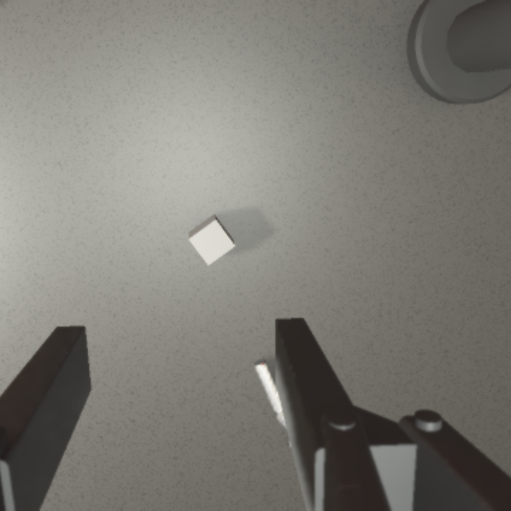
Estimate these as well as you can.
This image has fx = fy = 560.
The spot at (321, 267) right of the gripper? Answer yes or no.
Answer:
Yes
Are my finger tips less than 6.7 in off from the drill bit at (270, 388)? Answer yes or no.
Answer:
No
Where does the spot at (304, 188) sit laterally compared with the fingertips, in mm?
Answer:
83 mm to the right or so.
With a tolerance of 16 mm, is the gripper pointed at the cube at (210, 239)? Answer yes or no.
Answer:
No
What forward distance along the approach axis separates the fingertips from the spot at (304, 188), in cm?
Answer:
29.6 cm in the pointing direction.
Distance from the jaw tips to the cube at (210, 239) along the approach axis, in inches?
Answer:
Around 10.5 in forward.
